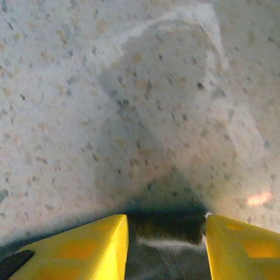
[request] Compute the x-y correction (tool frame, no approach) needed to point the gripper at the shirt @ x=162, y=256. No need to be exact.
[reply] 0 cm to the left and 3 cm down to line up with the shirt @ x=162, y=256.
